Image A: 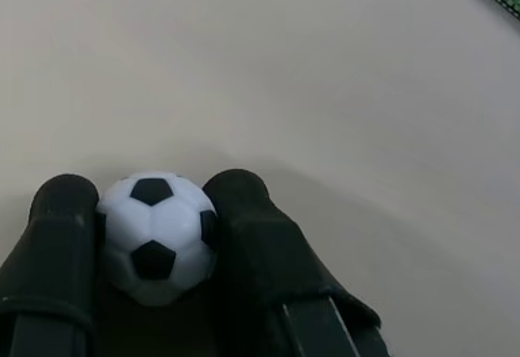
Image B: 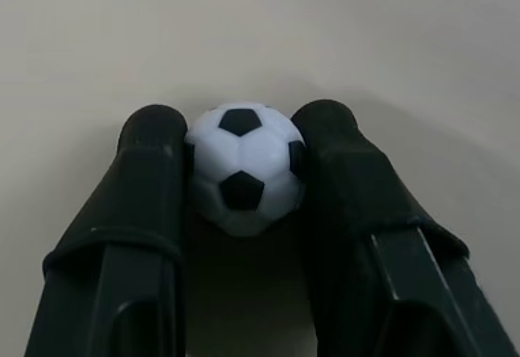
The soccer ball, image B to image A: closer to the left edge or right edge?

Left edge.

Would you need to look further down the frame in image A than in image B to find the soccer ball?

Yes.

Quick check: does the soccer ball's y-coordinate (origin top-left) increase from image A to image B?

No.

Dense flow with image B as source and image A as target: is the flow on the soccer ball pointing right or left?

Left.

